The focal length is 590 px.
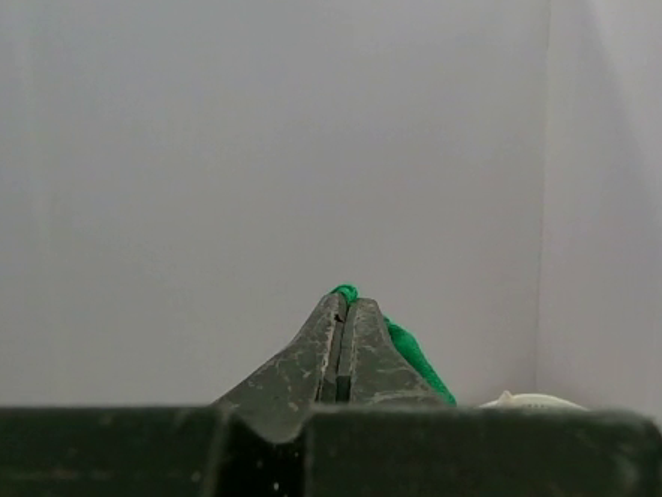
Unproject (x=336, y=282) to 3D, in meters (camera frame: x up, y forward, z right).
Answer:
(-0.051, 0.890, 0.009)

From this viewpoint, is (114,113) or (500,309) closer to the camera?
(114,113)

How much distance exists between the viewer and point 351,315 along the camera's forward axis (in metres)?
0.130

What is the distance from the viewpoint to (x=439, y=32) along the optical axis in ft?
2.983

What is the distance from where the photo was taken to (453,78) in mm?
935

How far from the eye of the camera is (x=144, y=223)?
29.13 inches

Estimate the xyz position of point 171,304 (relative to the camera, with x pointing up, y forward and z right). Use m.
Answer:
(-0.072, 0.773, -0.204)

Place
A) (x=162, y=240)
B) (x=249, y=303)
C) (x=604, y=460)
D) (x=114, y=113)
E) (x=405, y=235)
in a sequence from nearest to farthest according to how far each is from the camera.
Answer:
(x=604, y=460) < (x=114, y=113) < (x=162, y=240) < (x=249, y=303) < (x=405, y=235)

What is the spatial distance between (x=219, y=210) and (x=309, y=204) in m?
0.132

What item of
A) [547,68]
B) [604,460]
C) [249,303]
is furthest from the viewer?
[547,68]

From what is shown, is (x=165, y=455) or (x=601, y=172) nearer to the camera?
(x=165, y=455)

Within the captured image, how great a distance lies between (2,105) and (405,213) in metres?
0.557

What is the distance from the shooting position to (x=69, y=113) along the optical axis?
67.8 cm

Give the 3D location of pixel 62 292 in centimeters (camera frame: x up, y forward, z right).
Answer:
(-5.1, 70.6, -31.2)

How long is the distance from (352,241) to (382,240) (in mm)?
55

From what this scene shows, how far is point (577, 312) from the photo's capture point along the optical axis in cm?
103.6

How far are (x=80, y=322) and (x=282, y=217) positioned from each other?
0.288m

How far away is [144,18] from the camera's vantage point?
2.297ft

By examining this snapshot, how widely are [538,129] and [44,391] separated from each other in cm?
87.5

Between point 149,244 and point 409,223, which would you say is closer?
point 149,244

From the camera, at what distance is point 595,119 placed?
37.58 inches

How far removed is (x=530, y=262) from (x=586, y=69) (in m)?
0.357

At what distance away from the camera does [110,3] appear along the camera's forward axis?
0.680 meters
